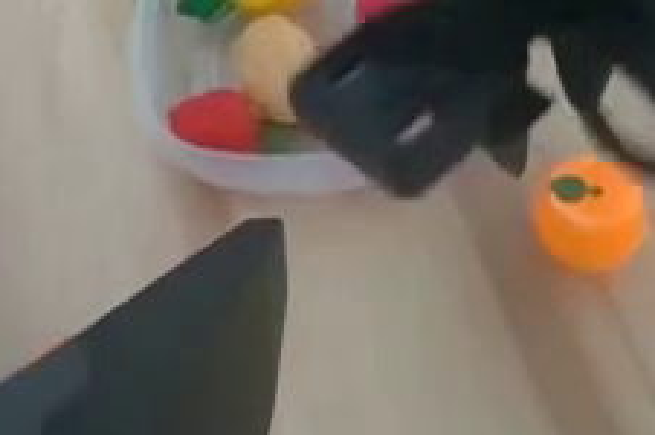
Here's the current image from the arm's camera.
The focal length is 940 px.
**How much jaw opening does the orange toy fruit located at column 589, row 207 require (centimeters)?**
About 5.2 centimeters

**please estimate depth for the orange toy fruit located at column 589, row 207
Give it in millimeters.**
About 422 millimeters

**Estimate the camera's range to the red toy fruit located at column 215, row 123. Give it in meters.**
About 0.459 meters

